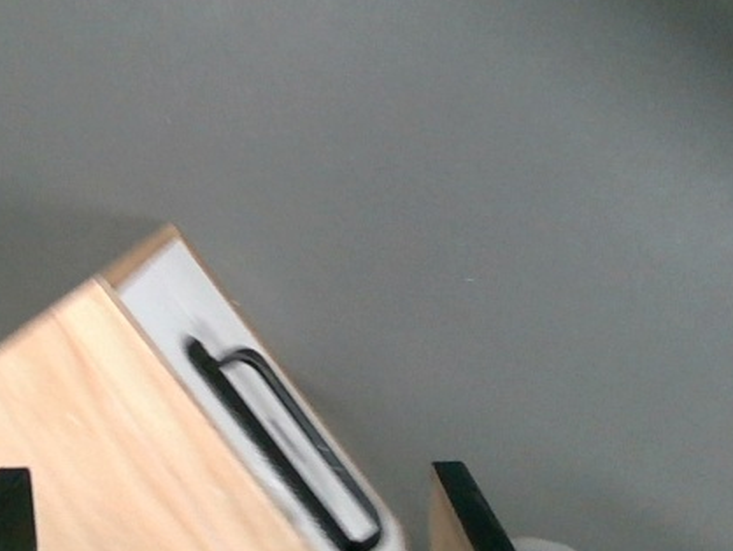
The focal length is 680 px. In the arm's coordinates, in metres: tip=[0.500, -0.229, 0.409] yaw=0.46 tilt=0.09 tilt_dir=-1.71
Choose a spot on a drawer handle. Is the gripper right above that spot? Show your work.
Drawer handle: pixel (211, 367)
Where the gripper would land: (290, 245)
Gap right in the picture ≈ -0.045 m
Gap up in the picture ≈ -0.052 m
Picture right, in the arm's axes = (cos(yaw), sin(yaw)) = (cos(0.46), sin(0.46)) = (0.896, 0.444)
Picture up, in the arm's axes = (-sin(yaw), cos(yaw)) = (-0.444, 0.896)
Move = gap right × picture right + gap up × picture up = -0.045 × (0.896, 0.444) + (-0.052) × (-0.444, 0.896) = (-0.017, -0.067) m
New position = tip + move = (0.500, -0.229) + (-0.017, -0.067) = (0.483, -0.296) m
Length of the move = √((-0.017)² + (-0.067)²) = 0.069 m
Lined up (within 0.02 m)? 0.069 ≥ 0.02, so no
